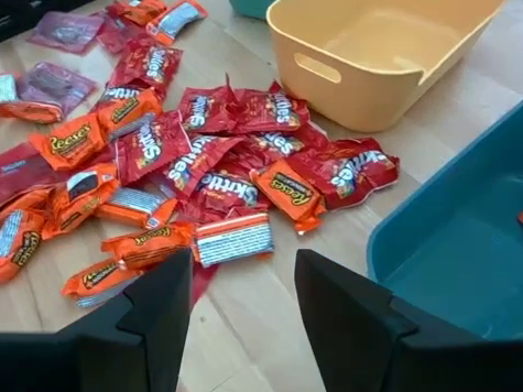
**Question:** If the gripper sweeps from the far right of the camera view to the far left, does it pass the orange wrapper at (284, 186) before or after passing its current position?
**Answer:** before

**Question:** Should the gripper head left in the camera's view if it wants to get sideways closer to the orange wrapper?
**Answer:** no

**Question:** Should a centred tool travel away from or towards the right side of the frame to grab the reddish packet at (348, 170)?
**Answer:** towards

